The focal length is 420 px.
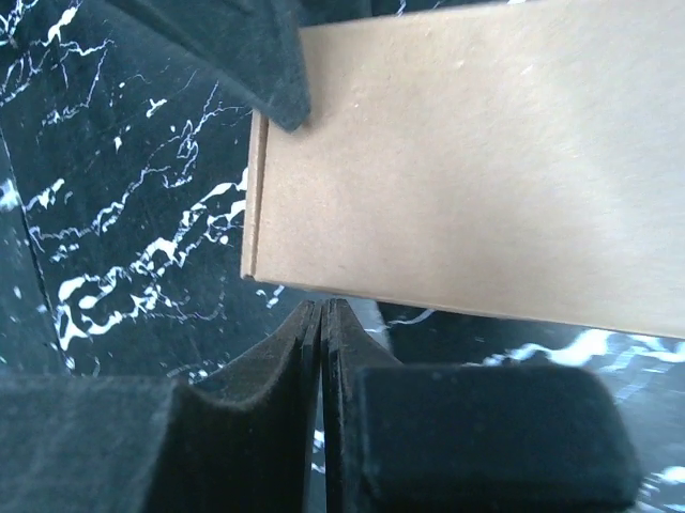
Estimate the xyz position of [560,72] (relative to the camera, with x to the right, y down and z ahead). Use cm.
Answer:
(6.0, -5.2, 11.5)

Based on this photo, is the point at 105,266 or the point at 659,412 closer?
the point at 659,412

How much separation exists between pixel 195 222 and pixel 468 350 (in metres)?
0.15

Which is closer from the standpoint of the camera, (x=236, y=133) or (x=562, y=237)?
(x=562, y=237)

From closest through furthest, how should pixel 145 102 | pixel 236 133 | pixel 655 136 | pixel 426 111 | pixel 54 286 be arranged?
pixel 655 136
pixel 426 111
pixel 236 133
pixel 145 102
pixel 54 286

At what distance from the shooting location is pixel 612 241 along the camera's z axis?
4.38 inches

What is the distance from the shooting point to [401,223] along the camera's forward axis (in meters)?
0.13

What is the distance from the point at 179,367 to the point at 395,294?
0.15 meters

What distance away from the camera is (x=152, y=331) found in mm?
240

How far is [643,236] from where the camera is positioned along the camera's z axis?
10.9 centimetres

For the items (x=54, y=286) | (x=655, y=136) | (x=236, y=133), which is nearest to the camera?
(x=655, y=136)

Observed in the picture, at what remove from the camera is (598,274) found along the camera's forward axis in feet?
0.37

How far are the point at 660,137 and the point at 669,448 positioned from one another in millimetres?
112

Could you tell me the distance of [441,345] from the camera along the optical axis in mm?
178

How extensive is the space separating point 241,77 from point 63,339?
234mm

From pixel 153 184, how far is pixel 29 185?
0.11 metres

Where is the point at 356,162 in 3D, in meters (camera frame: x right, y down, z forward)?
(0.004, -0.032, 0.138)

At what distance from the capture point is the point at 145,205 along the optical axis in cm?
24.2

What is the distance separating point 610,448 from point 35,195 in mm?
341

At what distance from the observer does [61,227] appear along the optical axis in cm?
26.9

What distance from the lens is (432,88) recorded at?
12.8cm

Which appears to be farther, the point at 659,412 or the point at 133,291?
the point at 133,291

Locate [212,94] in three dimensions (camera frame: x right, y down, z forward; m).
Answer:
(-0.070, -0.089, 0.224)
